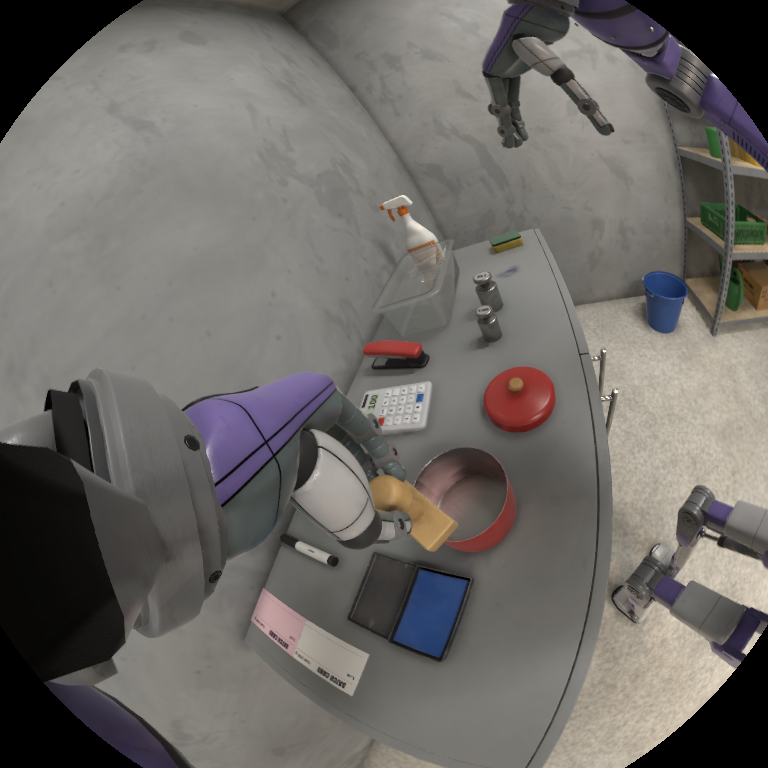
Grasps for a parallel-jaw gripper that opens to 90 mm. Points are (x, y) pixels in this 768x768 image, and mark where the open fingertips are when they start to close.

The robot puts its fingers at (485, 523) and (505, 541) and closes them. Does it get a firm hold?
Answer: Yes

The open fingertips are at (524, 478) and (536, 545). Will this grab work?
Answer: No

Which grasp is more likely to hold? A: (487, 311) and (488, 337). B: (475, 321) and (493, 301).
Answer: A

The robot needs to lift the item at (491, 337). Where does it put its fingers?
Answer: [[474, 328], [503, 318]]

